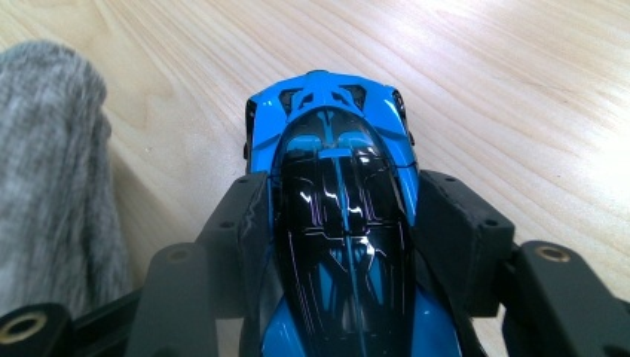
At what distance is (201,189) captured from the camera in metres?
0.142

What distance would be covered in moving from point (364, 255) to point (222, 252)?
35 millimetres

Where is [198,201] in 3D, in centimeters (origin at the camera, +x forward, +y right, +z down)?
(14.0, -5.0, 1.0)

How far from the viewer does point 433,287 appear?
0.080m

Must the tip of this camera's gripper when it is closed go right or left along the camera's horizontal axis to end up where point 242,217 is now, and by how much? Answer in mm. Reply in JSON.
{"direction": "left", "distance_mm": 24}

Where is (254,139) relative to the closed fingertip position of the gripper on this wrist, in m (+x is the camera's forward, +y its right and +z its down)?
(0.000, -0.030, -0.020)

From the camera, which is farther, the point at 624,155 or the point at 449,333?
the point at 624,155

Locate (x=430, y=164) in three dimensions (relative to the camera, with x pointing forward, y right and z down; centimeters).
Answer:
(14.7, 5.3, -0.6)

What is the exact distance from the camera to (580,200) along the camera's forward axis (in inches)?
5.37

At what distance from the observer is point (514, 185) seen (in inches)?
5.53

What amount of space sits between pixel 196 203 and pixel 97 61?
0.391 feet

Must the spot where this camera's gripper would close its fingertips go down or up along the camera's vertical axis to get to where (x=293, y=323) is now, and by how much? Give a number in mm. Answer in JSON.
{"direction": "down", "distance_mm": 28}

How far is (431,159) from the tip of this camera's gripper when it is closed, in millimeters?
59

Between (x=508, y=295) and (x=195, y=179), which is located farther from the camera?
(x=195, y=179)

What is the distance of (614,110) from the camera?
16.1 cm

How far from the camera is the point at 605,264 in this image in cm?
12.3

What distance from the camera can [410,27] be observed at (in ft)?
0.647

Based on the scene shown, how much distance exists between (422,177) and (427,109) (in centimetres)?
8.7

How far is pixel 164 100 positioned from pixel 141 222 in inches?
2.74

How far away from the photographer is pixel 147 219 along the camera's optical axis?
0.136m

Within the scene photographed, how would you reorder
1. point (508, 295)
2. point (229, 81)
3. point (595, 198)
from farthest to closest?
point (229, 81)
point (595, 198)
point (508, 295)

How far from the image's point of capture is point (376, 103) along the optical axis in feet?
0.412

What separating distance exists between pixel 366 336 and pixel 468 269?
2.8 centimetres

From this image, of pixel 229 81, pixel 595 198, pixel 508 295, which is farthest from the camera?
pixel 229 81

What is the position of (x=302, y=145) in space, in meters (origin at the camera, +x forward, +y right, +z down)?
(0.107, -0.004, -0.011)

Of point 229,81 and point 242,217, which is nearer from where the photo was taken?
point 242,217

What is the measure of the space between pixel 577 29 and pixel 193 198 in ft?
0.784
